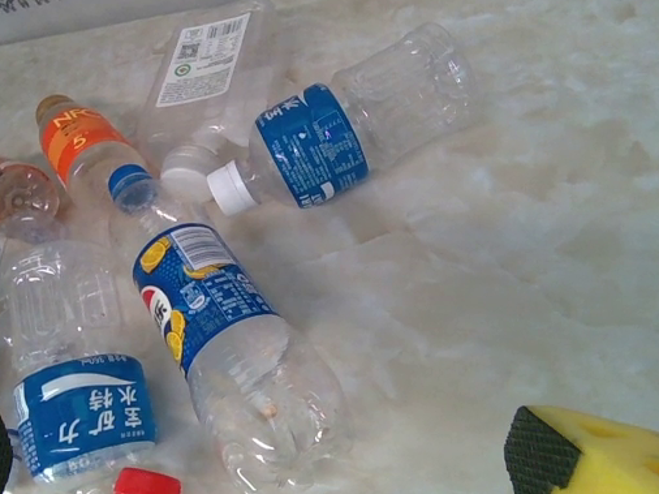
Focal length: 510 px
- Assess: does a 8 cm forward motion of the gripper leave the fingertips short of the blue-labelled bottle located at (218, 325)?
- yes
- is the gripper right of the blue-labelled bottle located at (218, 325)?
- yes
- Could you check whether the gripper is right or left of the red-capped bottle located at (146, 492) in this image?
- right
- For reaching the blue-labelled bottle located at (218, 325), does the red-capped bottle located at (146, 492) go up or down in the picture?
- up
